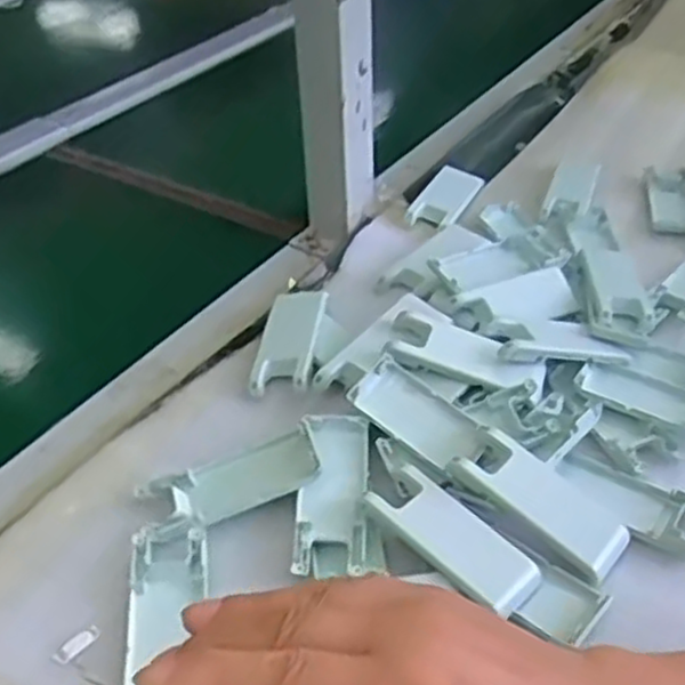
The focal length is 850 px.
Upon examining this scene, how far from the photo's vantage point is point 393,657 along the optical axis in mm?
246

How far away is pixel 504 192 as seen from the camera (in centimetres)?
75.9

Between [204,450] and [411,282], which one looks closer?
[204,450]

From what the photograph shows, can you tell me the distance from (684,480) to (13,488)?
392mm

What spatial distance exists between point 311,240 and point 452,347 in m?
0.207

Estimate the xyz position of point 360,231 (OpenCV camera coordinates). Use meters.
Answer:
(0.015, -0.089, 0.700)

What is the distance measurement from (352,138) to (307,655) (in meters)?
0.474

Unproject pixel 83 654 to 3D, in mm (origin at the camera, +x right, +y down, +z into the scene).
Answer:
(-126, 153, 418)

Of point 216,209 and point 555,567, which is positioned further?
point 216,209

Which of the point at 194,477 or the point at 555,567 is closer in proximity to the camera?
the point at 555,567

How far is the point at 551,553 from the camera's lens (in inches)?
17.28

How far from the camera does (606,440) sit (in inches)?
19.93

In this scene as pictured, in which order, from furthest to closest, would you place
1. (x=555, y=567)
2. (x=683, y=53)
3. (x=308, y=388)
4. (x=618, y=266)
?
(x=683, y=53) > (x=618, y=266) > (x=308, y=388) > (x=555, y=567)

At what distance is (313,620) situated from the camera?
26.6 cm

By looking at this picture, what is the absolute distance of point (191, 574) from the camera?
1.448ft

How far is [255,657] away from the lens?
253 mm

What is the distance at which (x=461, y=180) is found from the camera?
2.457ft

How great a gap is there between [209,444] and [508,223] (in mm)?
324

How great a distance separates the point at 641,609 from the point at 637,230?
0.360m

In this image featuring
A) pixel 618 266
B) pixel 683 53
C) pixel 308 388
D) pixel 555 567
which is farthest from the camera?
pixel 683 53

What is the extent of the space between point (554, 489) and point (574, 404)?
9.6 cm

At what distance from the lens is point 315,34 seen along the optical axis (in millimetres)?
608

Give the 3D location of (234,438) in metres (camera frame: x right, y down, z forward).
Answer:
(-0.064, 0.058, 0.510)
